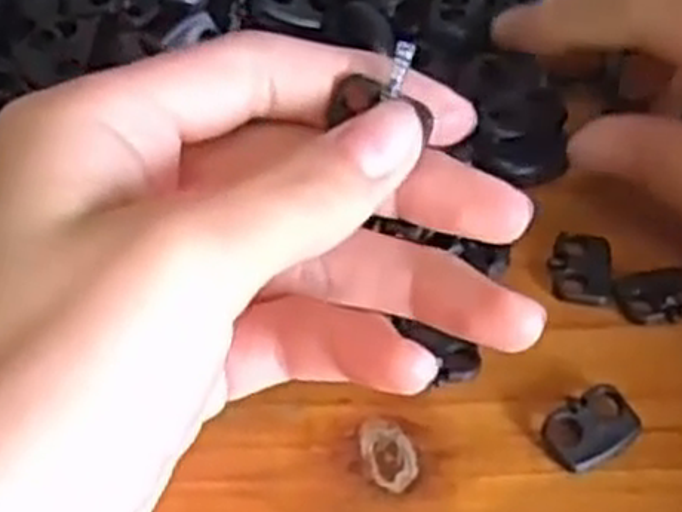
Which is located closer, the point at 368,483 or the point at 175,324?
the point at 175,324

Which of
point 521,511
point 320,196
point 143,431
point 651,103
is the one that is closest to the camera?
point 143,431

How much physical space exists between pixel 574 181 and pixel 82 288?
0.438ft

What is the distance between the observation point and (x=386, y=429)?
0.703ft

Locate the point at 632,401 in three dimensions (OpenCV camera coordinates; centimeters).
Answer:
(5.6, 2.8, 22.0)

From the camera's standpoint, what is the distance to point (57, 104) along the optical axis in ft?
0.58

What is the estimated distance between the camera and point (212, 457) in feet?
0.69

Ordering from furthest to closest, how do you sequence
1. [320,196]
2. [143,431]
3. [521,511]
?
[521,511]
[320,196]
[143,431]

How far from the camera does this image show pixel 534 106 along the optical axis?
254mm

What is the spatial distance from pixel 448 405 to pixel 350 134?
0.191 ft

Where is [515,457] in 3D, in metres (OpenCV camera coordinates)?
(0.032, 0.037, 0.212)

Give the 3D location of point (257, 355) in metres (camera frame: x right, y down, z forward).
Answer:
(-0.014, 0.017, 0.199)

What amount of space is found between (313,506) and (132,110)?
7.7cm

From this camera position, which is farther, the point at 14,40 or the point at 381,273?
the point at 14,40

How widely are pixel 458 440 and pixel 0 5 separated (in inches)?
5.64

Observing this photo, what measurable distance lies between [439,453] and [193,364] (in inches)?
2.60

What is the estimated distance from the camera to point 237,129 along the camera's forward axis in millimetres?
202

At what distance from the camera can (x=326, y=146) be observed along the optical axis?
0.622 ft

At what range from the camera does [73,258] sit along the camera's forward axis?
157 millimetres

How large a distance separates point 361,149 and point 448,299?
2.9 centimetres

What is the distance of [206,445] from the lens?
21.0cm

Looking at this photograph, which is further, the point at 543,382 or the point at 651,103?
the point at 651,103

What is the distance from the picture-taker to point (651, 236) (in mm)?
246
